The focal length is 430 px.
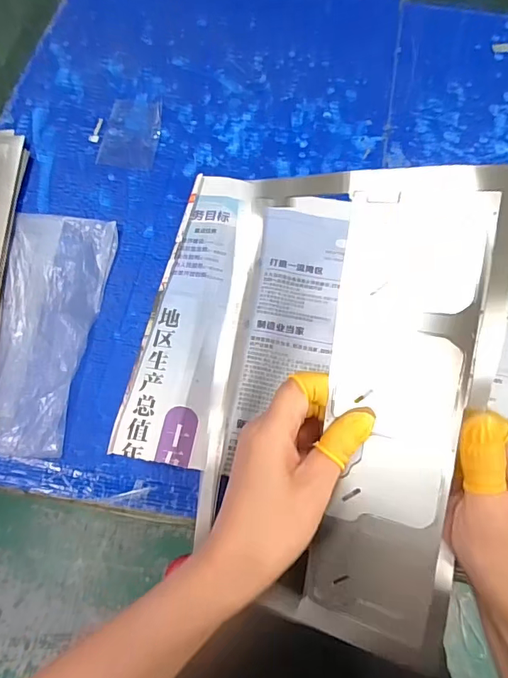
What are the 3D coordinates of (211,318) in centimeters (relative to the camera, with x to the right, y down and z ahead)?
(-3.7, -1.8, 37.4)

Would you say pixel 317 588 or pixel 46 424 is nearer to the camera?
pixel 317 588

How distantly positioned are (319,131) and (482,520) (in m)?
0.393

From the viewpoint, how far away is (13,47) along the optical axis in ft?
1.644

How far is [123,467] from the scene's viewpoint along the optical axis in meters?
0.338

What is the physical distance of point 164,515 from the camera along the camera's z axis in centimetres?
32.9

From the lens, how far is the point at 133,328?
0.380m

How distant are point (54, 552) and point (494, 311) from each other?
1.112m

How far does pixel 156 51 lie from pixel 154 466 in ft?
1.495

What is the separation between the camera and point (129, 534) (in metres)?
1.026

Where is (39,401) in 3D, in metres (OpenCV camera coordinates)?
(-0.172, 0.050, 0.348)

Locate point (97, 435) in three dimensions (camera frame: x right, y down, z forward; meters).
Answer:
(-0.124, 0.076, 0.343)

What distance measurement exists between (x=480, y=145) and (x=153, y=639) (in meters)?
0.518

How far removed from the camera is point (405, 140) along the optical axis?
457mm

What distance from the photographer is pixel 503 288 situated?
228mm

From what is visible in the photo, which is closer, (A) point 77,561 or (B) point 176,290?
(B) point 176,290

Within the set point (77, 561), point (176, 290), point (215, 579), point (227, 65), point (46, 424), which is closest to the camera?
point (215, 579)

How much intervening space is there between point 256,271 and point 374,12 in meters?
0.381

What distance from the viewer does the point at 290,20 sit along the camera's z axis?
1.689 ft

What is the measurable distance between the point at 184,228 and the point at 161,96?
17.3cm

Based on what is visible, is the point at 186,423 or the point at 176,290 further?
the point at 176,290

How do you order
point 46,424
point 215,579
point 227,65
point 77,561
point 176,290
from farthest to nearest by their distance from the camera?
point 77,561
point 227,65
point 176,290
point 46,424
point 215,579

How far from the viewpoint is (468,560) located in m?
0.242
